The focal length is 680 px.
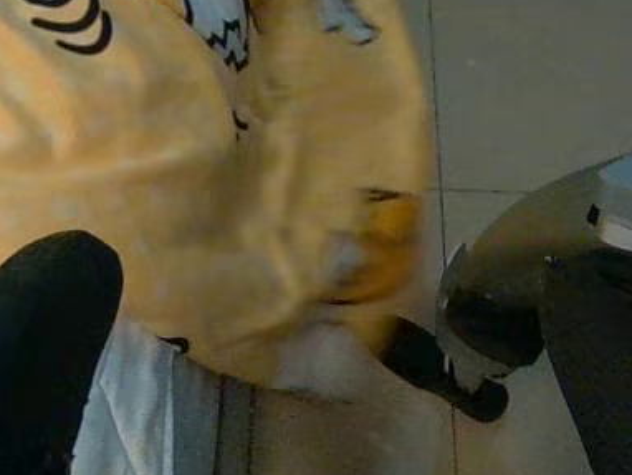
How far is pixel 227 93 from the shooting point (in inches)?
17.05

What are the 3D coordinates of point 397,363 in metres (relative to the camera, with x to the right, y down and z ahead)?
(0.101, 0.157, 0.852)

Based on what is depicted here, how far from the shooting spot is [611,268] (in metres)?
0.092

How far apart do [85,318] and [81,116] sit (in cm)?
25.9

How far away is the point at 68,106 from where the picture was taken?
318 millimetres

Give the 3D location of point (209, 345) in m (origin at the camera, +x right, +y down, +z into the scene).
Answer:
(-0.069, 0.070, 0.435)

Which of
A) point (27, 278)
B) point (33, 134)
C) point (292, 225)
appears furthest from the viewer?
point (292, 225)

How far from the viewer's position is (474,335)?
0.545 metres

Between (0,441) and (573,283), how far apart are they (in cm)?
7.7

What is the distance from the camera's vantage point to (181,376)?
39.9cm

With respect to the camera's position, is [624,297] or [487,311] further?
[487,311]

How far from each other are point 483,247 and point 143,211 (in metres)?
0.246

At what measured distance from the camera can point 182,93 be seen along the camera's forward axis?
1.242ft

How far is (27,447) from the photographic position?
0.229 ft

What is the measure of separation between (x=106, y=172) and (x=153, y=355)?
106 millimetres

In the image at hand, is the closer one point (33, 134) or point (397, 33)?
point (33, 134)

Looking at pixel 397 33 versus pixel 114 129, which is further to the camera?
pixel 397 33

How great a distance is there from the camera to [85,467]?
319 mm

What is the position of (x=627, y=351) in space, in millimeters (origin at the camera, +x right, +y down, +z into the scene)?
(37, 14, 84)

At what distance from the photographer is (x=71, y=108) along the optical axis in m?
0.319

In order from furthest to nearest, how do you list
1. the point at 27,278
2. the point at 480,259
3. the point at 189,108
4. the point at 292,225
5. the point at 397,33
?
the point at 397,33 > the point at 292,225 > the point at 480,259 > the point at 189,108 > the point at 27,278

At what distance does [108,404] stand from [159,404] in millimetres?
36

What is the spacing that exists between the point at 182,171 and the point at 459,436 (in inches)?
23.03
